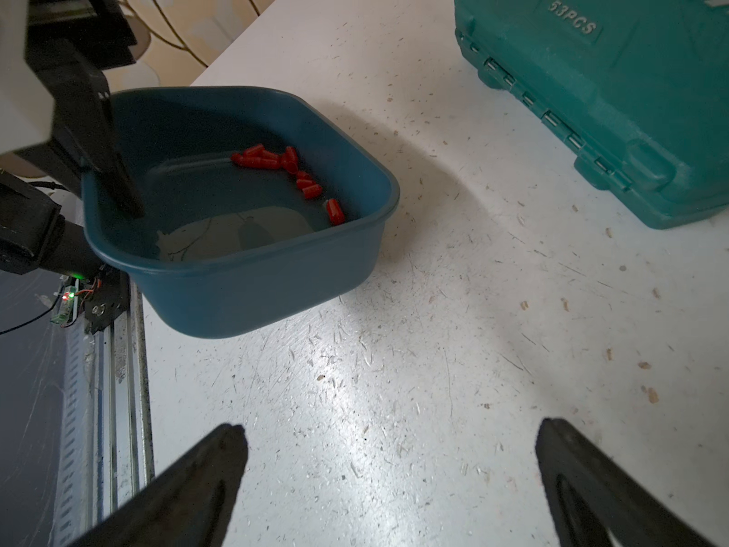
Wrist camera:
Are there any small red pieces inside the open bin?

Yes, there are several small red pieces inside the bin.

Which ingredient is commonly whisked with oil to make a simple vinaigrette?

Vinegar

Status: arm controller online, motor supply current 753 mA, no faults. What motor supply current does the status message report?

753 mA

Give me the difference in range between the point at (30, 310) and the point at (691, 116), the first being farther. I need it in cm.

32.7 centimeters.

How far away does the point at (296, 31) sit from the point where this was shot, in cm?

42.9 centimeters.

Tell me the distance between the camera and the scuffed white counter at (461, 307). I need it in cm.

21.9 centimeters.

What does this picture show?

It shows an open blue bin with small red pieces in it, held by a dark robotic gripper near a closed green case and a scuffed white surface.

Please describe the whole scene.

A dark robotic arm at the left grips the rim of a blue plastic bin holding a few small red pieces. A closed green case marked 53PCS lies on a worn white surface at the upper right. Two dark gripper fingers reach in from the bottom edge, and a metal rail and some wires are visible at the left.

